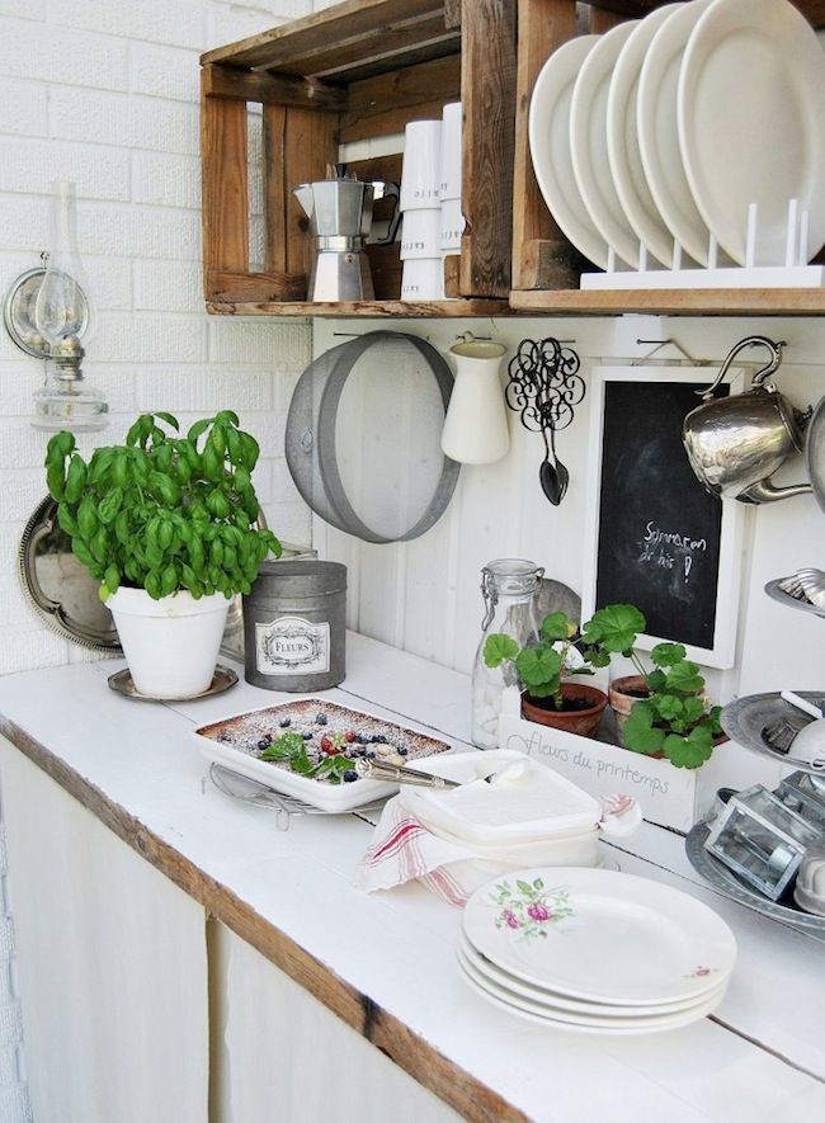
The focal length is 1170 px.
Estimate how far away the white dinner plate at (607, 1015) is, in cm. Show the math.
Opposite edges: (461, 967), (718, 1006)
Actual size ≈ 19.1 cm
Size in pixels = √((718 - 461)² + (1006 - 967)²) = 260 px
Distance = focal length · actual size / size in pixels = 1170 · 19.1 / 260 = 86.0 cm
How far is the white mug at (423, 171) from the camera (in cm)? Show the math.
Opposite edges: (422, 120), (420, 209)
Actual size ≈ 11.0 cm
Size in pixels = √((422 - 420)² + (209 - 120)²) = 89 px
Distance = focal length · actual size / size in pixels = 1170 · 11.0 / 89 = 144.6 cm
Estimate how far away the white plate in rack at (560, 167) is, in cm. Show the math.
Opposite edges: (583, 35), (592, 264)
Actual size ≈ 23.7 cm
Size in pixels = √((592 - 583)² + (264 - 35)²) = 229 px
Distance = focal length · actual size / size in pixels = 1170 · 23.7 / 229 = 121.1 cm
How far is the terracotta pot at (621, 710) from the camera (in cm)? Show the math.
Opposite edges: (644, 681), (616, 739)
Actual size ≈ 7.5 cm
Size in pixels = √((644 - 616)² + (739 - 681)²) = 64 px
Distance = focal length · actual size / size in pixels = 1170 · 7.5 / 64 = 137.1 cm
